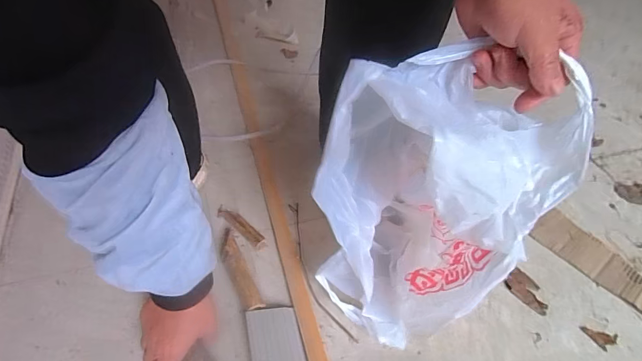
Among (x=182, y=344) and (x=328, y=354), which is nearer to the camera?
(x=182, y=344)

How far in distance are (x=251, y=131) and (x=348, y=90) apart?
0.504 meters

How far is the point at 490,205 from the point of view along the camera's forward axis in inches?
12.81

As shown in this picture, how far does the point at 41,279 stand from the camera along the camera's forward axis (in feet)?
1.745

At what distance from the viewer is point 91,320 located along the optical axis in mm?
498

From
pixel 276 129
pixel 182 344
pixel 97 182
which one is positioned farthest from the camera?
pixel 276 129

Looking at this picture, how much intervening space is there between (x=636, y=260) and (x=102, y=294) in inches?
34.61

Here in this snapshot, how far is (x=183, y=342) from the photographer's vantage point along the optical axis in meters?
0.412

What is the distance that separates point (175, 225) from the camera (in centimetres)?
33.5

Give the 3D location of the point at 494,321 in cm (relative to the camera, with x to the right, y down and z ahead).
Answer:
(25.7, 21.1, 56.4)

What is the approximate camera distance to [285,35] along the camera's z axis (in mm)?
1085

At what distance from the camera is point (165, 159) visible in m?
0.300

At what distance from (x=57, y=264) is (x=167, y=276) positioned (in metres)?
0.334

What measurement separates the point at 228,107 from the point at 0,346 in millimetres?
664

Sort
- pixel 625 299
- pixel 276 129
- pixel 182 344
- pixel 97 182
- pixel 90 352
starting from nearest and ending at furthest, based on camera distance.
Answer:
pixel 97 182, pixel 182 344, pixel 90 352, pixel 625 299, pixel 276 129

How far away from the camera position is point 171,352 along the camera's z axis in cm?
40.7

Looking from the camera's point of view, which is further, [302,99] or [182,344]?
[302,99]

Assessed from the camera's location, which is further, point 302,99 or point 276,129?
point 302,99

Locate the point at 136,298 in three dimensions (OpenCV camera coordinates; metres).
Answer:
(-0.269, 0.172, 0.520)

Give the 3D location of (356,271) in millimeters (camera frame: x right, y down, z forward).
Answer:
(44, 115, 467)

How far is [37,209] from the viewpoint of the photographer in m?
0.611

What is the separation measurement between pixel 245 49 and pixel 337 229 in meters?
0.818

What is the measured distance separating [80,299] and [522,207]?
0.579 m
